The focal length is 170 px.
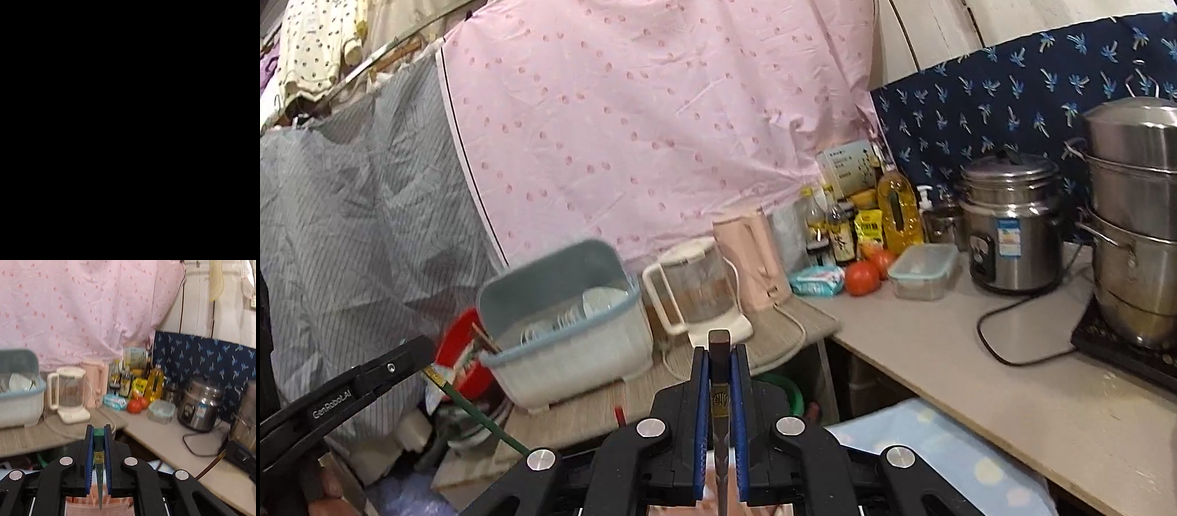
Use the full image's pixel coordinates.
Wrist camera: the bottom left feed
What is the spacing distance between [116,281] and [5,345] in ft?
2.573

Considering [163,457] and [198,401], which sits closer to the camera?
[163,457]

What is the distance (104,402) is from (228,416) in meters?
0.855

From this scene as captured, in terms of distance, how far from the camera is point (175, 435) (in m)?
0.796

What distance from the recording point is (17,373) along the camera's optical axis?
2.111ft

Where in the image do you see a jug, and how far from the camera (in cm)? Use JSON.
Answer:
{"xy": [69, 394], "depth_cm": 71.7}

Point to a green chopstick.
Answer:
(98, 448)

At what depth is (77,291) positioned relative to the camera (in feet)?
2.473

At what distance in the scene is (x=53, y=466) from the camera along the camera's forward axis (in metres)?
0.065

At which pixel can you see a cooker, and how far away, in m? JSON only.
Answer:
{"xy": [200, 408], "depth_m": 0.810}

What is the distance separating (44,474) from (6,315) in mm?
807

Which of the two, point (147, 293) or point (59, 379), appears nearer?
point (59, 379)

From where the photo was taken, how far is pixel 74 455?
0.081 meters

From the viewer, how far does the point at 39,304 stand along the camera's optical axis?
645 millimetres

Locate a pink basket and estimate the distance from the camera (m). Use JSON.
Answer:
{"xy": [98, 515], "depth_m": 0.290}

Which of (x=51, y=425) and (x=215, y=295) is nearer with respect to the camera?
(x=51, y=425)

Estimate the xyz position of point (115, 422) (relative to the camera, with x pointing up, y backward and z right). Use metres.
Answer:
(-0.166, -0.780, -0.056)

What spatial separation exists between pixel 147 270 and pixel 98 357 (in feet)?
2.409

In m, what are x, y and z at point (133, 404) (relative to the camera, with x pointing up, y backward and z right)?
(-0.094, -0.949, 0.036)

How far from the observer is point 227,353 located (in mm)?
904

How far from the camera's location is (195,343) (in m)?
1.070
